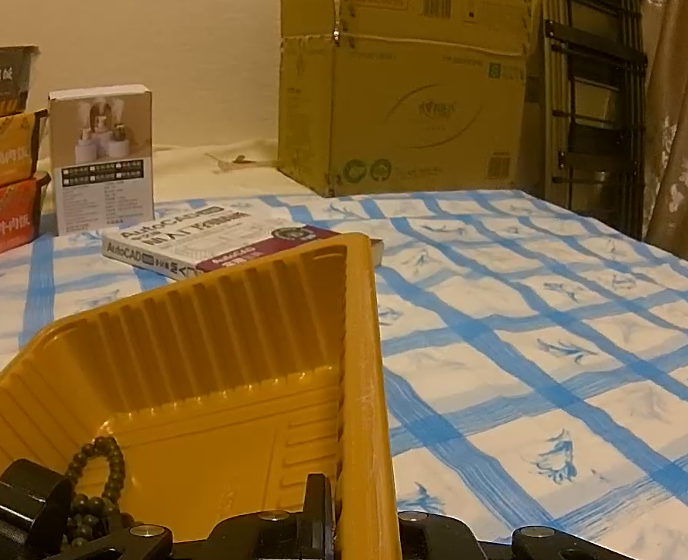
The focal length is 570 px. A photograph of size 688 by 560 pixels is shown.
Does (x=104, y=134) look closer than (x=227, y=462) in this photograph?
No

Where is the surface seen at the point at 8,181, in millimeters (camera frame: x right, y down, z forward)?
(-416, -134, 631)

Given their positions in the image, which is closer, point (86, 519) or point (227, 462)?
point (86, 519)

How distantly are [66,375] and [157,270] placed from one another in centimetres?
26.5

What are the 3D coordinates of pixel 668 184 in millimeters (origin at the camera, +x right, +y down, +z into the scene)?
(1029, -330, 1631)

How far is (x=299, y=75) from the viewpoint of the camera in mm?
1002

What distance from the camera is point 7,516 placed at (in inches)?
6.76

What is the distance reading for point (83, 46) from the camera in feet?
3.731

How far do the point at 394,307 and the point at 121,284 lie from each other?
0.875ft

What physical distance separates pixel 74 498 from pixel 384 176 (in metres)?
0.849

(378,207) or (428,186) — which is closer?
(378,207)

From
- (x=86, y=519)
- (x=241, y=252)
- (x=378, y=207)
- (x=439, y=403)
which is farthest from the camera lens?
(x=378, y=207)

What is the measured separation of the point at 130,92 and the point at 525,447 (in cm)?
62.5

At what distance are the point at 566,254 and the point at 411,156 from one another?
0.354 meters

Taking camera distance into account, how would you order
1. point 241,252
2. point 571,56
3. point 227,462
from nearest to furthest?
point 227,462, point 241,252, point 571,56

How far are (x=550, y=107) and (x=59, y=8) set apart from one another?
1.277 metres

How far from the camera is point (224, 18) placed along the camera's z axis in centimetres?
125.7

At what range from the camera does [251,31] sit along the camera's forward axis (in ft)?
4.247

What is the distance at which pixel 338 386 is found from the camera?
0.994 ft

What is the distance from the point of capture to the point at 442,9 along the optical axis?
912mm

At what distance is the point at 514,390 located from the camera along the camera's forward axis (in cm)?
40.1

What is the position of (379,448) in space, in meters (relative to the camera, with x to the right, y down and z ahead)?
(0.008, 0.037, 0.125)

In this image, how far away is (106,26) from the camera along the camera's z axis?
114.5 cm
